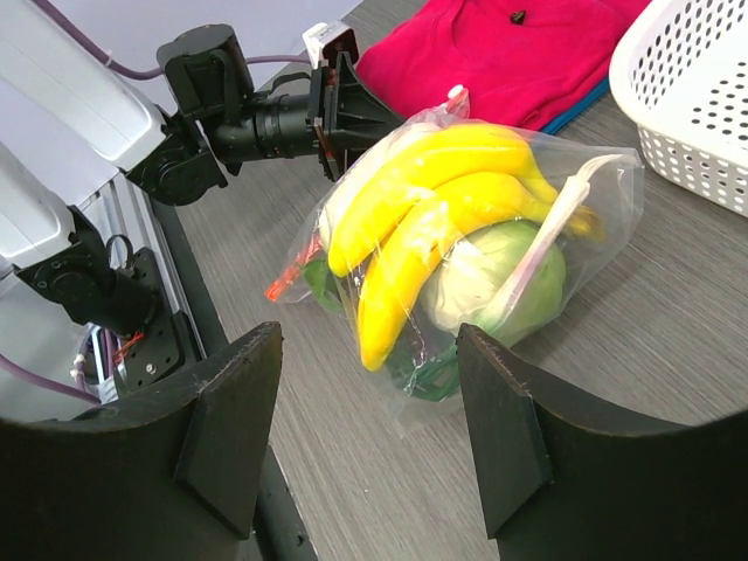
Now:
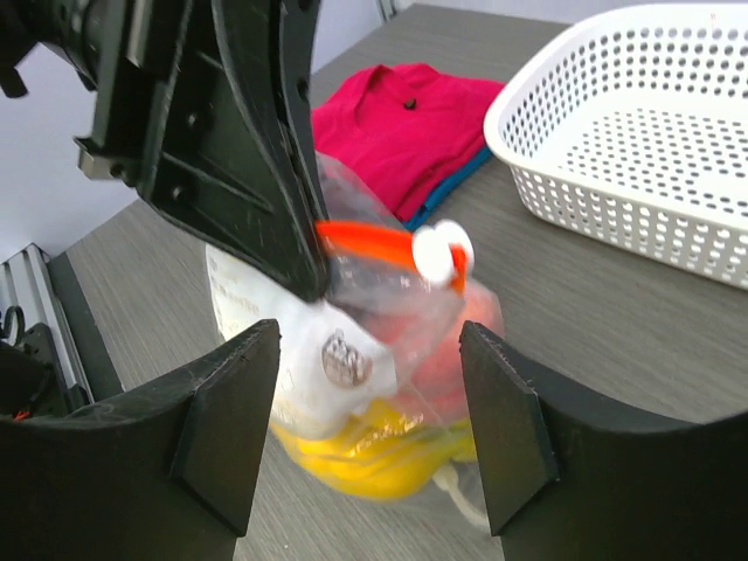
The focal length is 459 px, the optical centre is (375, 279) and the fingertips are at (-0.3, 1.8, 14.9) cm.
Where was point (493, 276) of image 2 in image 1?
[596, 242]
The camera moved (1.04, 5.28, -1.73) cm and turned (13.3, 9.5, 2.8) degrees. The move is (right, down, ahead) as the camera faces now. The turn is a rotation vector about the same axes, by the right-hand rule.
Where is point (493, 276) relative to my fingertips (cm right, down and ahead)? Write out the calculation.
Match in image 1: (596, 242)
Lens distortion: small
Without the rotation = (596, 242) rotated by (-13.3, -9.5, -2.8) degrees = (510, 340)
Shift in y = 340 − 276 = 64 px
Pixels from centre = 340 − 279 = 61 px
Depth = (focal length × move down − pixels from centre × move ahead) / shift = (459 × 5.28 − 61 × (-1.73)) / 64 = (2423.52 − (-105.53)) / 64 = 2529.05 / 64 = 39.5 cm
Right of the camera = (x − centre x) × depth / focal length = (493 − 375) × 39.5 / 459 = 10.2 cm
Down from the camera = (y − centre y) × depth / focal length = (276 − 279) × 39.5 / 459 = -0.3 cm
From the fingertips = (right, down, depth) − fingertips = (10.2, -0.3, 39.5) − (-0.3, 1.8, 14.9) = (10.5, -2.1, 24.6) cm
Would the fingertips close on that exact spot? no
